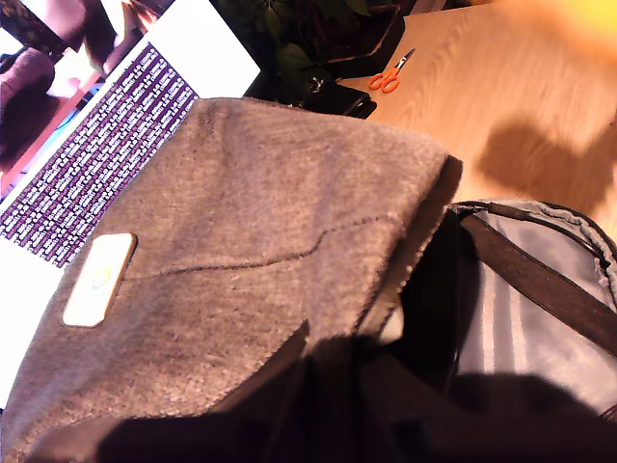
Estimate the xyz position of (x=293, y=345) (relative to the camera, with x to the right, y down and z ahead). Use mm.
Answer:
(-5, 28, 111)

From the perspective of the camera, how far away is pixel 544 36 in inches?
23.21

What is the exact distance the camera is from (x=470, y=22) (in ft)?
2.220

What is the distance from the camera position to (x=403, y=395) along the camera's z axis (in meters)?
0.086

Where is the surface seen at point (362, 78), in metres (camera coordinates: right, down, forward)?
(0.077, -0.261, 0.720)

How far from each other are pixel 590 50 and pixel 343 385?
1.993 feet

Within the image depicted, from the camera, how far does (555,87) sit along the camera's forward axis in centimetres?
53.2

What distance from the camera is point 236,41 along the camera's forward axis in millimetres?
608

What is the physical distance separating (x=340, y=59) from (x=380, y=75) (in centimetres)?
7.0

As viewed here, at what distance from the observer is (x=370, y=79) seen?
2.323ft

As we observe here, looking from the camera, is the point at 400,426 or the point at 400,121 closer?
the point at 400,426

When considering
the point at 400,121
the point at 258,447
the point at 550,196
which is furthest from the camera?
the point at 400,121

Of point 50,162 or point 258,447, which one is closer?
point 258,447

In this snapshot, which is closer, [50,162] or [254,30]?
[50,162]

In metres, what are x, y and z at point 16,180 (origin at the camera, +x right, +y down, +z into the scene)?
(-0.306, -0.057, 0.450)

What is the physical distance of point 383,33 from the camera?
0.692 metres

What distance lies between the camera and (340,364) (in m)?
0.107

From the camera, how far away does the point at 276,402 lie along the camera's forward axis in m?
0.085

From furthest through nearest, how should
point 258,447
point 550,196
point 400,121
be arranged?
point 400,121 → point 550,196 → point 258,447

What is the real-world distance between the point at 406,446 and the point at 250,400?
3.2cm

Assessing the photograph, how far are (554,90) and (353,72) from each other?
0.310m

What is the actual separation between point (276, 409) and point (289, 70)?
2.267ft

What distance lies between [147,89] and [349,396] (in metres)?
0.521
